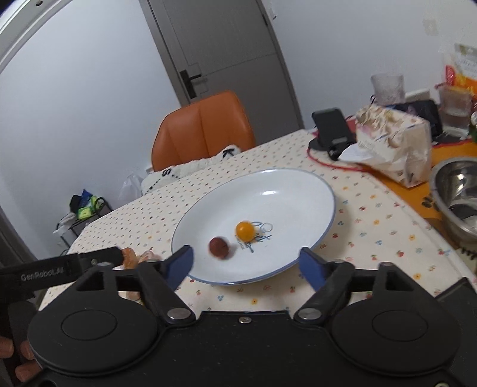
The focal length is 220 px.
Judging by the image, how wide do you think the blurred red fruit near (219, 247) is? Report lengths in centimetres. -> 2.6 centimetres
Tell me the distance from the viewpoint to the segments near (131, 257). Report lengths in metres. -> 0.299 metres
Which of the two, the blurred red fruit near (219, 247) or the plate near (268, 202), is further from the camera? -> the plate
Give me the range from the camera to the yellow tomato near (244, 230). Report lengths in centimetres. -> 26.9 centimetres
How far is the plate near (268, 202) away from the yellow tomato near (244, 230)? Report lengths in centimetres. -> 7.0 centimetres
